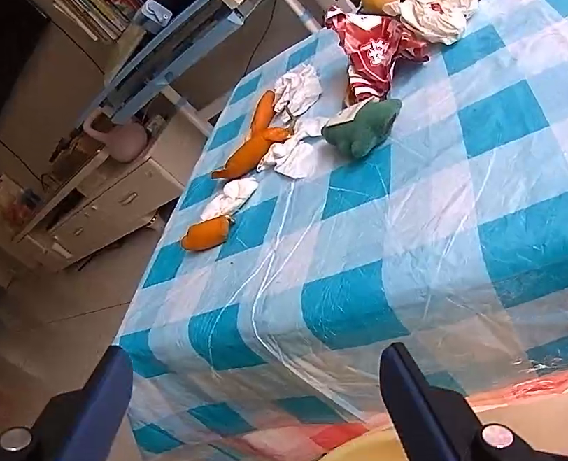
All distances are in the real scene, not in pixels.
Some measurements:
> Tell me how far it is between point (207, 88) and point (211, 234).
That's roughly 1377mm.
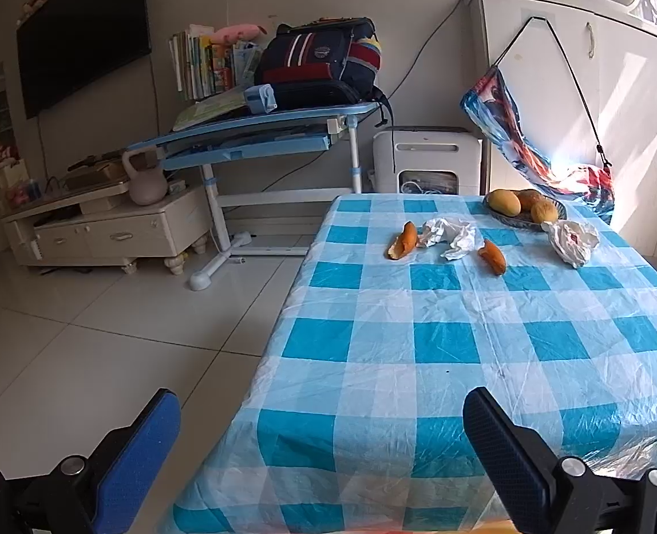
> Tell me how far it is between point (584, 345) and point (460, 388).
That's roughly 134mm.
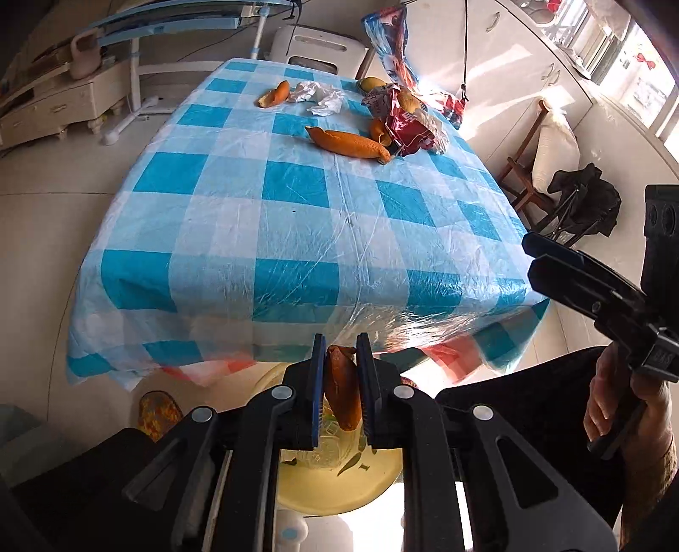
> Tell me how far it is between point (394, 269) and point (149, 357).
That's roughly 244mm.
